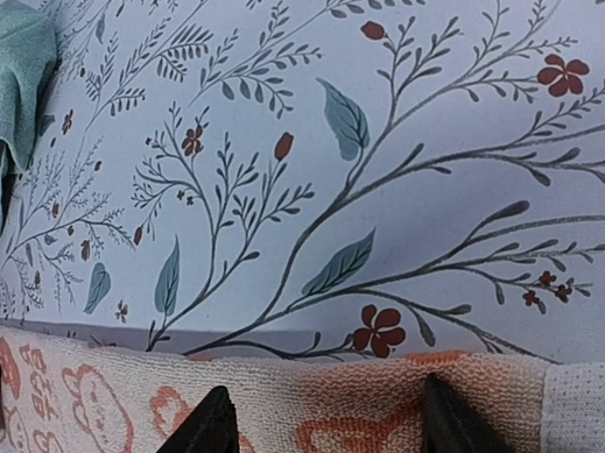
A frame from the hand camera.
1. If this image were projected onto a see-through screen, is the green towel located at <8, 65> on the right or left for viewers behind the screen?
A) left
B) right
B
2. If the goal is to get the green towel located at <8, 65> farther from the photo's vertical midline, should I tap its right or left side?
A) right
B) left
A
